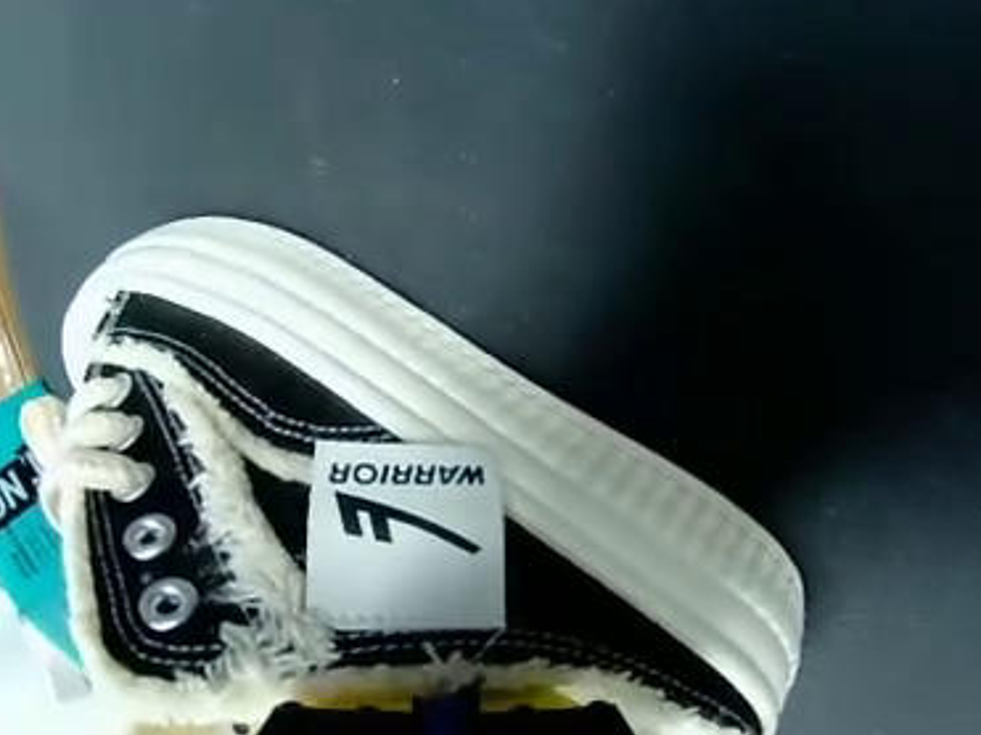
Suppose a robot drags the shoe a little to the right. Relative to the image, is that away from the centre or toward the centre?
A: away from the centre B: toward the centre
B
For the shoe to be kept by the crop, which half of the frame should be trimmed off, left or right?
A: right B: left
A
